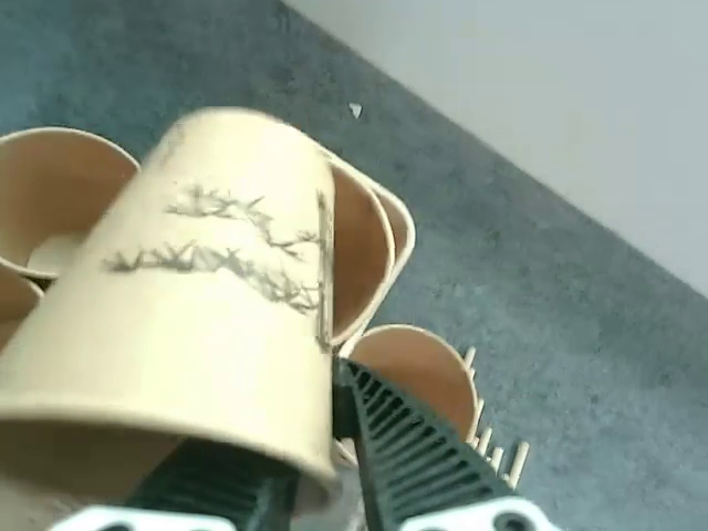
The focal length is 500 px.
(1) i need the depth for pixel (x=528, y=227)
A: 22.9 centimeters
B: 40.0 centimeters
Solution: B
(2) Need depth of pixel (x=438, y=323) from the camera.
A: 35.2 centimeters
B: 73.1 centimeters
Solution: A
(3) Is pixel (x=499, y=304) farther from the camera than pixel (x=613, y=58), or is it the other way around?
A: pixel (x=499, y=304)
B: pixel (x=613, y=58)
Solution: A
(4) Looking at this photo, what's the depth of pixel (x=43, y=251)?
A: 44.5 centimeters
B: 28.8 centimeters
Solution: B
